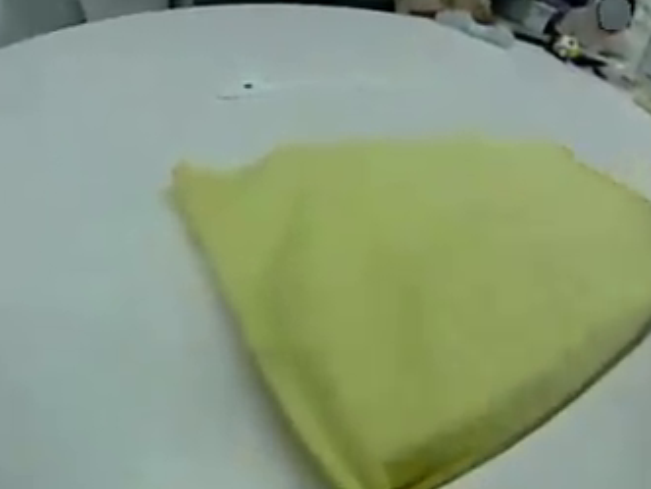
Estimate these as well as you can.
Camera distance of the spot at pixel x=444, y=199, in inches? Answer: About 9.2 in.
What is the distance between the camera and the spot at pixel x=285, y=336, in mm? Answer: Close to 148 mm.
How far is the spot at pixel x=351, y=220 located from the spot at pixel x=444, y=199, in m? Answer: Estimated: 0.065 m.
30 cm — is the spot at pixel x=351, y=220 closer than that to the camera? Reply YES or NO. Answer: YES
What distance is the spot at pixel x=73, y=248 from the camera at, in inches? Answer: About 7.4 in from the camera.
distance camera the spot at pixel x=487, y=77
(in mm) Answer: 577 mm, roughly.
